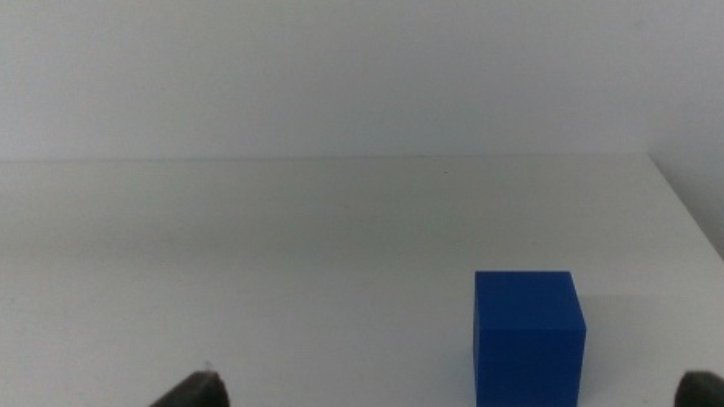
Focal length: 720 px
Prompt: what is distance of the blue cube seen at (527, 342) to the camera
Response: 32.6 centimetres.

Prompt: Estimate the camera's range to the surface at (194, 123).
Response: 65.3 centimetres.

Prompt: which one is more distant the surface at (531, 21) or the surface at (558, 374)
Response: The surface at (531, 21).

